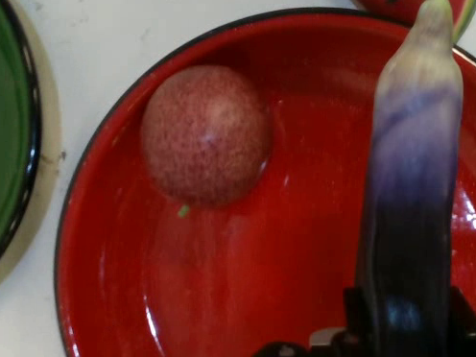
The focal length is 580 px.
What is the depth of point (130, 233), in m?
0.309
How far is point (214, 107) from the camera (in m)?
0.257
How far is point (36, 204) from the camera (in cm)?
32.0
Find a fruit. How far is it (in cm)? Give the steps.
Position in the image: (205, 125)
Opposite edges: (206, 65), (206, 205)
Size in pixels = 205 - 65 = 140 px
Physical size ~ 6.4 cm
Depth = focal length * physical size / size in pixels = 580 * 6.4 / 140 = 26.5 cm
